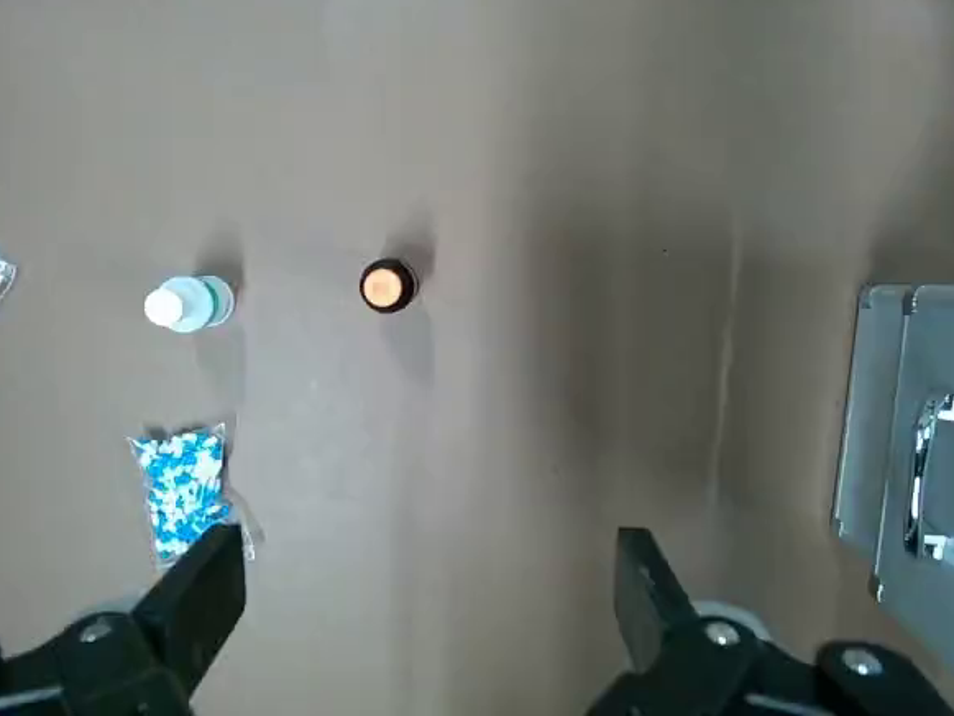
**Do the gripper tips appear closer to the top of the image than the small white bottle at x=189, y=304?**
No.

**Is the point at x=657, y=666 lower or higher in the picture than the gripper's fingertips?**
In the picture, the point at x=657, y=666 appears lower than the gripper's fingertips.

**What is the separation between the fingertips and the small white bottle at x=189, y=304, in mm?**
Around 414 millimetres, I'd say.

